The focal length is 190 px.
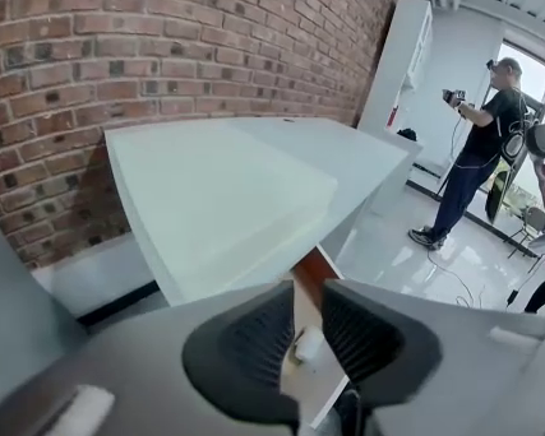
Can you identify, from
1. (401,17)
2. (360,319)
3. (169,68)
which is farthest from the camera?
(401,17)

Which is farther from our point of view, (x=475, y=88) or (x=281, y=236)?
(x=475, y=88)

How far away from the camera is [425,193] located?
2285 millimetres

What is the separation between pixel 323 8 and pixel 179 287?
1.174m

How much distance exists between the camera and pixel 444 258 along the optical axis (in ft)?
4.212

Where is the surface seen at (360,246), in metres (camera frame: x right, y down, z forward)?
(0.637, 0.227, 1.327)

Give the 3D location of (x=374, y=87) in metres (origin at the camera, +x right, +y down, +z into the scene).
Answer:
(0.831, -1.096, 1.234)

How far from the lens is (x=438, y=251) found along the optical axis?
4.393 feet

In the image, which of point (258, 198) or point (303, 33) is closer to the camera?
point (258, 198)

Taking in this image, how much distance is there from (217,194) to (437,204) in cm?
302.9

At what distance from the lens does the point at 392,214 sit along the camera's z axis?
1728 mm

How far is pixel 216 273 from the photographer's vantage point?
16.8 centimetres

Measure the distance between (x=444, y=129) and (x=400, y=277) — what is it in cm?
217.7

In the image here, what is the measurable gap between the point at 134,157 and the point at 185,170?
0.086 m

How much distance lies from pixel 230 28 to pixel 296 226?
0.689 m

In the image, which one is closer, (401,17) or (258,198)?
(258,198)

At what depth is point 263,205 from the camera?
0.686 ft

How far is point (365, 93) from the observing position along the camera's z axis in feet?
4.496

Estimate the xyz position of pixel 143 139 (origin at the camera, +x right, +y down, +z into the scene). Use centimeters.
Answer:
(-22.4, -12.4, 29.1)

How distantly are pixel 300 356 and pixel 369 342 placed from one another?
410 millimetres

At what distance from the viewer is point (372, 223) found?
1.564m

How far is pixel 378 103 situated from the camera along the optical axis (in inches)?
50.68

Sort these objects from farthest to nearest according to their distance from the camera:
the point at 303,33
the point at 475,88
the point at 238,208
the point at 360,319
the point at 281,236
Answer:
the point at 475,88, the point at 303,33, the point at 281,236, the point at 238,208, the point at 360,319
